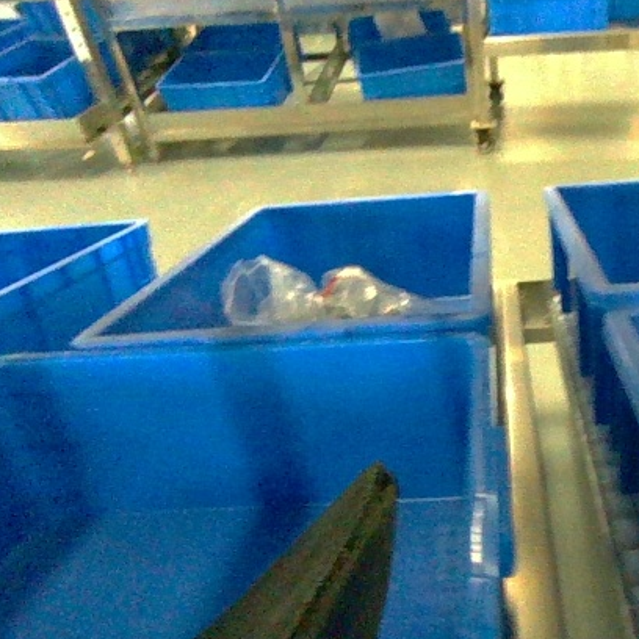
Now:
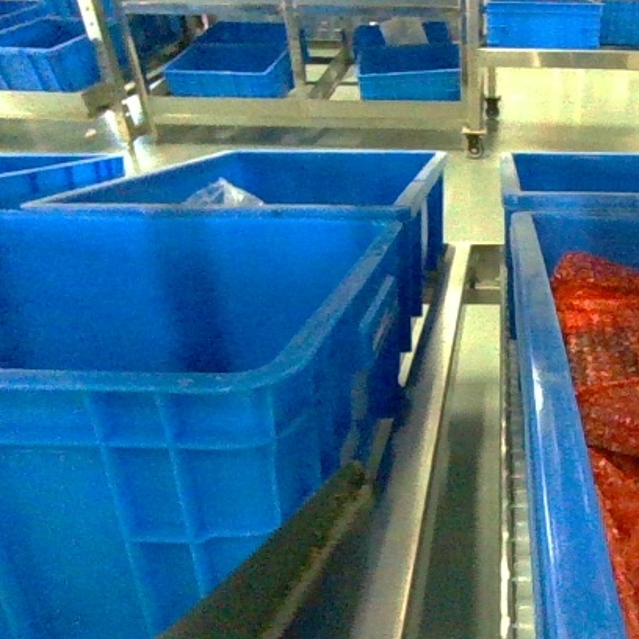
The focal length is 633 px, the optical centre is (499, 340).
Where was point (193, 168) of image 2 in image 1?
[227, 241]
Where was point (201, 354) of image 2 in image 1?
[276, 481]
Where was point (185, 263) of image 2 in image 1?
[255, 394]
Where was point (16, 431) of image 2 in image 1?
out of view
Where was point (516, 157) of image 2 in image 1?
[561, 193]
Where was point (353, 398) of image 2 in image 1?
hidden
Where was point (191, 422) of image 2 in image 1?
out of view
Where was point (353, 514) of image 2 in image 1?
on the gripper
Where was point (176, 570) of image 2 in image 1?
out of view
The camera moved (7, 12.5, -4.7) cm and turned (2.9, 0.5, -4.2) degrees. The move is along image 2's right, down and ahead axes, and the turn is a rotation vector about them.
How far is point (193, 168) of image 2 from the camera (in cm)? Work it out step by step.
In image 1: (227, 241)
Lens distortion: small
With the camera's turn undone = (227, 241) rotated by (-2.9, -0.5, 4.2) degrees = (229, 254)
Disparity in y = 254 - 168 = 86 px
Pixels from centre = 254 - 340 = -86 px
Depth = (focal length * move down - pixels from centre * move ahead) / disparity = (633 * 12.5 - (-86) * (-4.7)) / 86 = (7912.5 - 404.2) / 86 = 7508.3 / 86 = 87.3 cm
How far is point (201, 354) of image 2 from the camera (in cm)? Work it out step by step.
In image 1: (276, 481)
Lens distortion: small
With the camera's turn undone = (276, 481) rotated by (-2.9, -0.5, 4.2) degrees = (256, 498)
Disparity in y = 498 - 354 = 144 px
Pixels from centre = 498 - 340 = 158 px
Depth = (focal length * move down - pixels from centre * move ahead) / disparity = (633 * 12.5 - 158 * (-4.7)) / 144 = (7912.5 - (-742.6)) / 144 = 8655.1 / 144 = 60.1 cm
